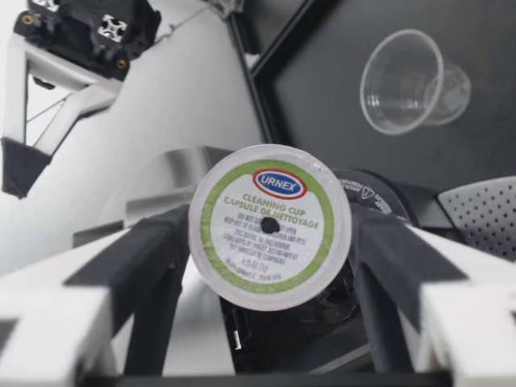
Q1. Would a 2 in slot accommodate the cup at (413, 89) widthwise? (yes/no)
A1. No

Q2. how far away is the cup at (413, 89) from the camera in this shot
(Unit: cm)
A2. ~52 cm

